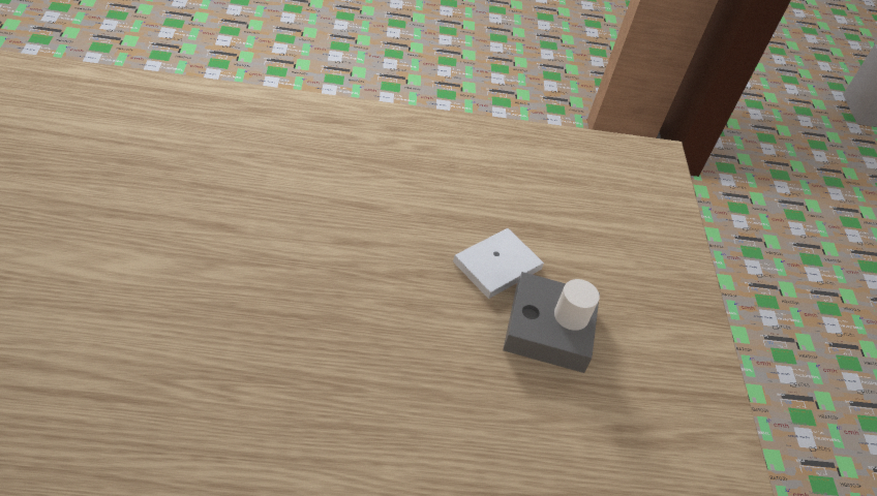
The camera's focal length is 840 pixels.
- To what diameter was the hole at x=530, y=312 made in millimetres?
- 18 mm.
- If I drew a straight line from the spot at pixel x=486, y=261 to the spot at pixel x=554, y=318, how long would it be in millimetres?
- 104 mm.
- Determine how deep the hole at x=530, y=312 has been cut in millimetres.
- 7 mm.
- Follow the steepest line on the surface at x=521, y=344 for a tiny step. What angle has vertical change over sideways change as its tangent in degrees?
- 89 degrees.
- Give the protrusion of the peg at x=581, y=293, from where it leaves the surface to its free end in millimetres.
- 37 mm.
